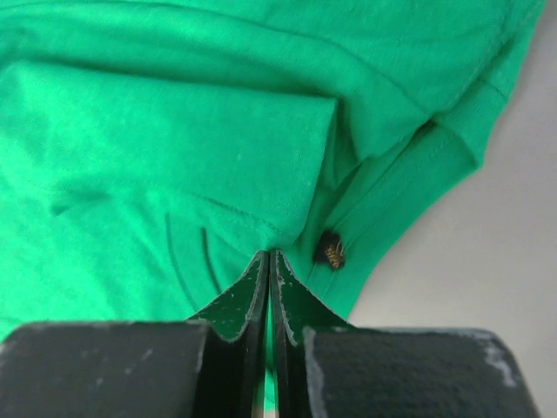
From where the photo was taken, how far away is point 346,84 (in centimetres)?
11.1

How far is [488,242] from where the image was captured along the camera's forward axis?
139 millimetres

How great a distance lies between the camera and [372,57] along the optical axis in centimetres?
10.6

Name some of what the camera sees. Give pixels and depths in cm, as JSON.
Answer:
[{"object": "small black label", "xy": [331, 251], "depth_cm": 15.0}]

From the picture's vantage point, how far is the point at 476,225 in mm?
138

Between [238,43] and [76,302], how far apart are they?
0.18m

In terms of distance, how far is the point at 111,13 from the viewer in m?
0.14

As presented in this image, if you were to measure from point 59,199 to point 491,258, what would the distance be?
7.92 inches

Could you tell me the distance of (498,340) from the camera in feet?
0.11

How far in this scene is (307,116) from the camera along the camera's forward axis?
0.12 metres

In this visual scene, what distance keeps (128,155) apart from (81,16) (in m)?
0.06

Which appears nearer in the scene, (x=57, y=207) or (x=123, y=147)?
(x=123, y=147)

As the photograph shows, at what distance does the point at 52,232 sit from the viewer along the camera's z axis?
7.61 inches

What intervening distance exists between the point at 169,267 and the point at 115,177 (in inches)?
2.37

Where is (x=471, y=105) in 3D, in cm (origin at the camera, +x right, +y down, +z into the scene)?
(6.5, -3.6, 11.4)

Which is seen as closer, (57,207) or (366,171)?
(366,171)

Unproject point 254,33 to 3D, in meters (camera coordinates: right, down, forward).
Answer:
(-0.008, -0.063, 0.120)
